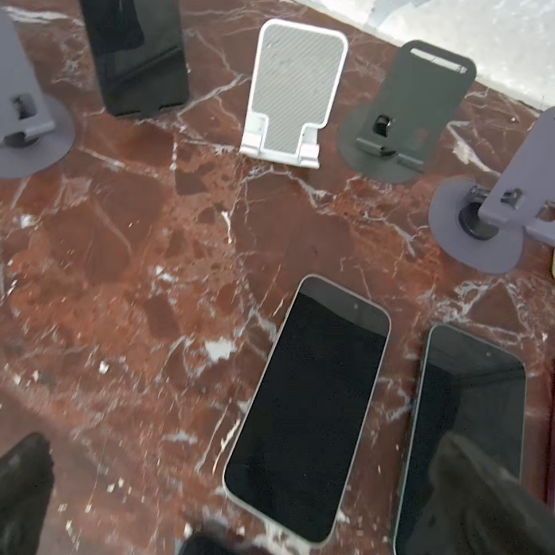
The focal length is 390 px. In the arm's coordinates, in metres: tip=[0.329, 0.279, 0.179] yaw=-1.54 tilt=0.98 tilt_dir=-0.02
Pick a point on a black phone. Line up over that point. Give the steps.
Black phone: at (468, 401)
Going straight down, the gripper lands at: (216, 460)
Error right in the picture ≈ 0.173 m
Error up in the picture ≈ 0.031 m
Picture right, in the arm's axes = (cos(yaw), sin(yaw)) = (cos(-1.54), sin(-1.54)) = (0.031, -1.000)
Picture up, in the arm's axes = (-sin(yaw), cos(yaw)) = (1.000, 0.031)
Move = error right × picture right + error up × picture up = 0.173 × (0.031, -1.000) + 0.031 × (1.000, 0.031) = (0.036, -0.172) m
Goal = tip + move = (0.329, 0.279) + (0.036, -0.172) = (0.365, 0.107) m
Distance to move = √(0.036² + (-0.172)²) = 0.176 m
Lined up to begin with (within 0.02 m)? 0.176 ≥ 0.02, so no
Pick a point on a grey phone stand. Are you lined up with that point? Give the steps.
Grey phone stand: at (18, 129)
Going straight down, the gripper lands at: (216, 460)
Error right in the picture ≈ -0.150 m
Error up in the picture ≈ 0.201 m
Picture right, in the arm's axes = (cos(yaw), sin(yaw)) = (cos(-1.54), sin(-1.54)) = (0.031, -1.000)
Picture up, in the arm's axes = (-sin(yaw), cos(yaw)) = (1.000, 0.031)
Move = error right × picture right + error up × picture up = -0.150 × (0.031, -1.000) + 0.201 × (1.000, 0.031) = (0.196, 0.156) m
Goal = tip + move = (0.329, 0.279) + (0.196, 0.156) = (0.525, 0.435) m
Distance to move = √(0.196² + 0.156²) = 0.251 m
Lined up (within 0.02 m)? 0.251 ≥ 0.02, so no
